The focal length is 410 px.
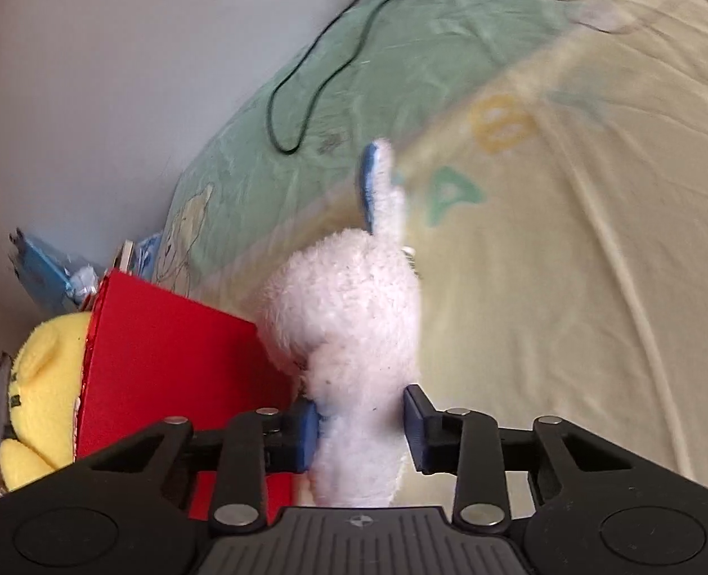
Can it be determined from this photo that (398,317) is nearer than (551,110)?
Yes

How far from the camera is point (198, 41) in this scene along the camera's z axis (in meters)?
0.476

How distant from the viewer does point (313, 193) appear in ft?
1.075

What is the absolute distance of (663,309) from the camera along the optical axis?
12.6 cm

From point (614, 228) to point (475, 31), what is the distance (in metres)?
0.196

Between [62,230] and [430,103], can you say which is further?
[62,230]

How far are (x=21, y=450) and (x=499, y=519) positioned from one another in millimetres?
200

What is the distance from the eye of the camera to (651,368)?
123 mm

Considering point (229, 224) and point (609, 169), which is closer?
point (609, 169)

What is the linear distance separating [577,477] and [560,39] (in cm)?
24.5

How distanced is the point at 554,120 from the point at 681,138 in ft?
0.232

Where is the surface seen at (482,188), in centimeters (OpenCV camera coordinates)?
(6.7, -5.2, 21.0)

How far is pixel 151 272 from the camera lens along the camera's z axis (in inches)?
26.74

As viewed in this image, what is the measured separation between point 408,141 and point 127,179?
2.100ft

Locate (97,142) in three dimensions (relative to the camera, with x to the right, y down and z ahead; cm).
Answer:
(-45.2, -25.4, 60.7)

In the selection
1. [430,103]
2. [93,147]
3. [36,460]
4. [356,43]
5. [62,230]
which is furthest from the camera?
[62,230]

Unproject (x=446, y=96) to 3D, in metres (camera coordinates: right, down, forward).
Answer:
(0.061, -0.128, 0.255)

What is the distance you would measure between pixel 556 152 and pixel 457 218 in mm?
63

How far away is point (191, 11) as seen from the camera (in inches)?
17.04

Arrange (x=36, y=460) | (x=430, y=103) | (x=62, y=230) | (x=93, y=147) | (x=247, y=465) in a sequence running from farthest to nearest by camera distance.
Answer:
1. (x=62, y=230)
2. (x=93, y=147)
3. (x=430, y=103)
4. (x=36, y=460)
5. (x=247, y=465)

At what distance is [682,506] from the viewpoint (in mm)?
46

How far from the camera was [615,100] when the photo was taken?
16.4 cm

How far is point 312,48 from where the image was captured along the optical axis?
46.6 centimetres
